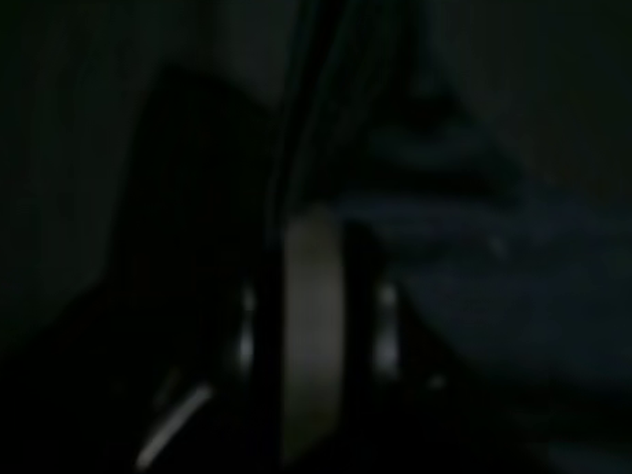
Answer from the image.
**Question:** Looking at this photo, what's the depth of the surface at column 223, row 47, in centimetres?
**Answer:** About 19.8 centimetres.

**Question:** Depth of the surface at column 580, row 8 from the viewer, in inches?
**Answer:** About 8.6 inches.

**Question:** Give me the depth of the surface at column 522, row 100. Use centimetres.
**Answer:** About 20.0 centimetres.

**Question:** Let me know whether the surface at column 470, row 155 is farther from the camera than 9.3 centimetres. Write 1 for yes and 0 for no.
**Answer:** 1

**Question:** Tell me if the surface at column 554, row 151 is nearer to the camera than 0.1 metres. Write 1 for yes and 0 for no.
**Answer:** 0

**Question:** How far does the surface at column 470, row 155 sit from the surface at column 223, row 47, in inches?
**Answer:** About 2.7 inches.

